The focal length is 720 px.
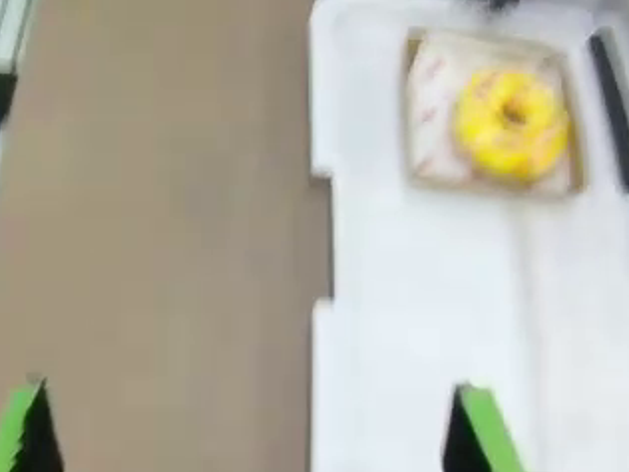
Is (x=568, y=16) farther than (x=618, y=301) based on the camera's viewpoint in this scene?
Yes

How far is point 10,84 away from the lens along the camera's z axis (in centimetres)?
69.2

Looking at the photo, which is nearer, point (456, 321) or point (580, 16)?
point (456, 321)

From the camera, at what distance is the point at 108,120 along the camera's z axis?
540 mm

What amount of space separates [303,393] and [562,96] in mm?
319

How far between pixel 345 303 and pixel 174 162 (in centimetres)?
16.8

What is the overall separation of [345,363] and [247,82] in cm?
24.0

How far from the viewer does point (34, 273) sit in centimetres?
48.4

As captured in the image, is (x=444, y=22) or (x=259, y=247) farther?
(x=444, y=22)

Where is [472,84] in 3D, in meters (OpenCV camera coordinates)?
(0.127, -0.118, 0.555)

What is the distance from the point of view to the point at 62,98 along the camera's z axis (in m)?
0.543

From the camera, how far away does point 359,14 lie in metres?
0.587

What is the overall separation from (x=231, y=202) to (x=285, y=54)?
0.468 ft

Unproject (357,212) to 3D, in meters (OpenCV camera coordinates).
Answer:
(0.032, -0.017, 0.527)

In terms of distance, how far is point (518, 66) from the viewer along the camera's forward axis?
577 millimetres

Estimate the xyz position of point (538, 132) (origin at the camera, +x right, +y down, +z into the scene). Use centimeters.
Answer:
(17.6, -7.8, 54.2)

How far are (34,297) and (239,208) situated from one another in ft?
0.530

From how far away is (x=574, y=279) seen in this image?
1.742 feet

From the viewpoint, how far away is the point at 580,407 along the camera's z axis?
1.610 feet

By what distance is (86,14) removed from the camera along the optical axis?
1.893 ft

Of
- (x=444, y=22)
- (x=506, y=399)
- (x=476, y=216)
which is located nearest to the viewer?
(x=506, y=399)

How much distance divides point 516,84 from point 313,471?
332 mm

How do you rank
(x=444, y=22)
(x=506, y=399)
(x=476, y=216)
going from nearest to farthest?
(x=506, y=399), (x=476, y=216), (x=444, y=22)
